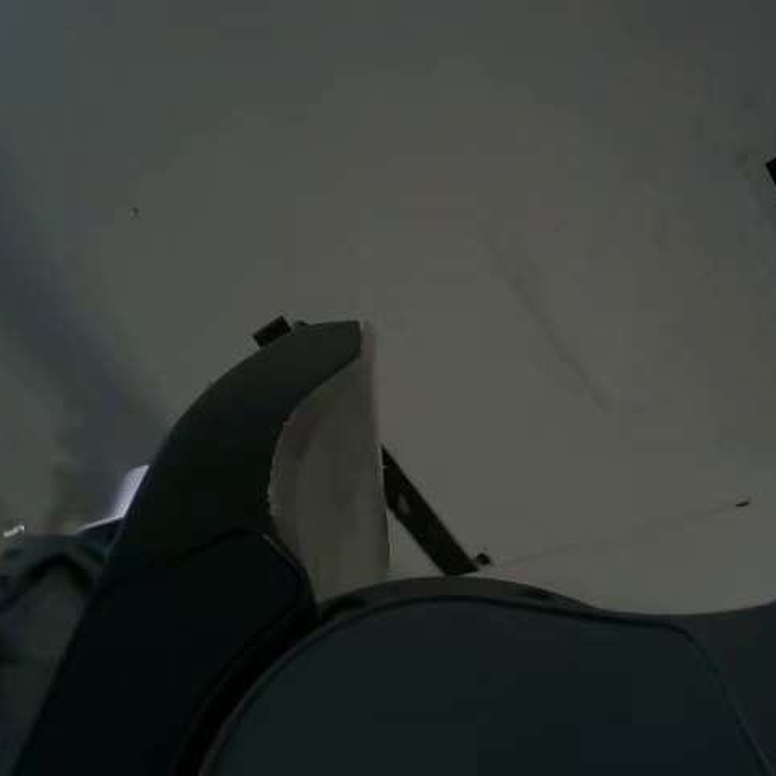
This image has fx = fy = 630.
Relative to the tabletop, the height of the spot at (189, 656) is 18.5 centimeters.
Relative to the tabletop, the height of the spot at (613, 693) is 17.8 centimeters.
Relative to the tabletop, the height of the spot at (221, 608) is 17.9 centimeters.
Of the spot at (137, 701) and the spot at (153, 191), the spot at (153, 191) is lower.
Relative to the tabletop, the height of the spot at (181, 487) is 16.6 centimeters.
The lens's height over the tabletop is 21.4 centimeters.
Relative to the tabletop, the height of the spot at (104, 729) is 19.3 centimeters.
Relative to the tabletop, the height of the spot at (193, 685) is 18.7 centimeters.
